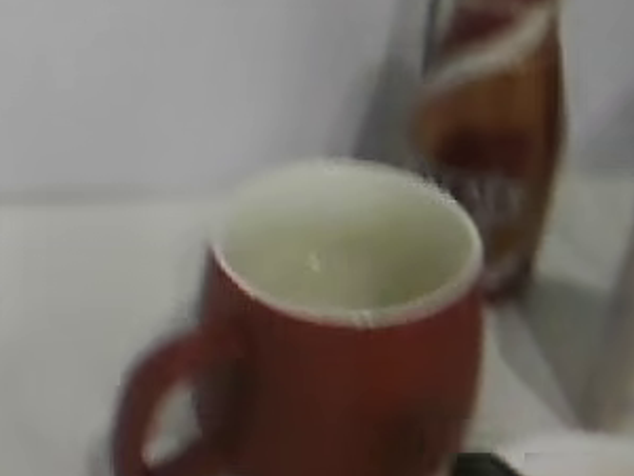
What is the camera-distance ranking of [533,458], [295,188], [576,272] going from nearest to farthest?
1. [533,458]
2. [295,188]
3. [576,272]

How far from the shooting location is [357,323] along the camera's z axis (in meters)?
0.273

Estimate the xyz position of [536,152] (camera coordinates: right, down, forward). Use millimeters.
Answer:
(75, -29, 371)

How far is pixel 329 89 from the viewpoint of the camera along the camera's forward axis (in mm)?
447

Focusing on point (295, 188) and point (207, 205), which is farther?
point (207, 205)

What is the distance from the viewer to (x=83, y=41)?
414 mm

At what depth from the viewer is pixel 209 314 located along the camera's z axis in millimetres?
300

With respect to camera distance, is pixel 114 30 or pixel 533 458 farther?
pixel 114 30

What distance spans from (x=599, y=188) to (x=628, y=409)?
0.561 ft

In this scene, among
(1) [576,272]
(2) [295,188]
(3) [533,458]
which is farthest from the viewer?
(1) [576,272]

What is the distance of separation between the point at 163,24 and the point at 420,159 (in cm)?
11.9

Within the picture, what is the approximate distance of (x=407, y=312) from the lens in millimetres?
278

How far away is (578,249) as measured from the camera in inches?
17.59

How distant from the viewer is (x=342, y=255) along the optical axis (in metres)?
0.343

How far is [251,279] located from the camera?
32.2cm

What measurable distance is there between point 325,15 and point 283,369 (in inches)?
7.45

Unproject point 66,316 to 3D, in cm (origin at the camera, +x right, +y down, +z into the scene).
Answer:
(-9.7, 3.1, 39.3)

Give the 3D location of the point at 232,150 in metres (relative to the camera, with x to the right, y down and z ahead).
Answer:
(-0.037, -0.039, 0.459)

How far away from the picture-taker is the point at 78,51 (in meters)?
0.416

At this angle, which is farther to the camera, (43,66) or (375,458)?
(43,66)

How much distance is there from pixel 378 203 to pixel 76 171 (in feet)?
0.569

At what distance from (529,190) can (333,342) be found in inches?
5.21

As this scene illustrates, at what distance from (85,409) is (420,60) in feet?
0.669
